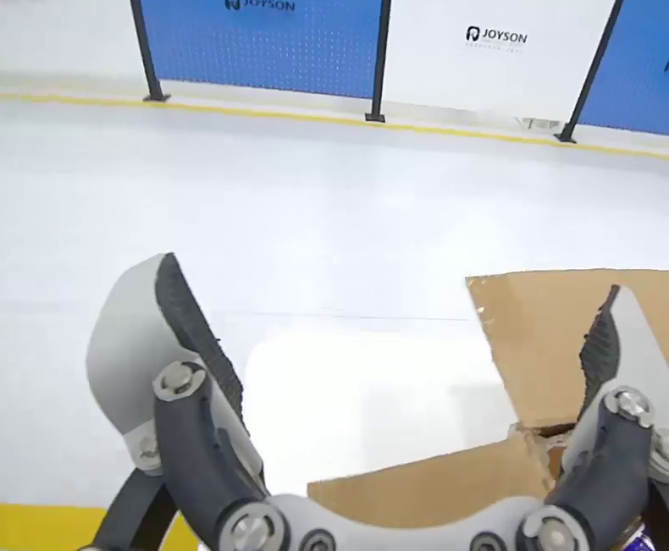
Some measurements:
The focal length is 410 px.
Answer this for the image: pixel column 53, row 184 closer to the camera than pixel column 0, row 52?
Yes
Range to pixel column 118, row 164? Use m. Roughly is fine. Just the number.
2.1
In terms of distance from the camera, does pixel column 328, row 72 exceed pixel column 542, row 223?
Yes
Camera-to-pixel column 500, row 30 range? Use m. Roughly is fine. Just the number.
2.4
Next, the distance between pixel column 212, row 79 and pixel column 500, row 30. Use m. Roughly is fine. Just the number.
1.9
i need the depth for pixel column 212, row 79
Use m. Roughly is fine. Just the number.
2.8
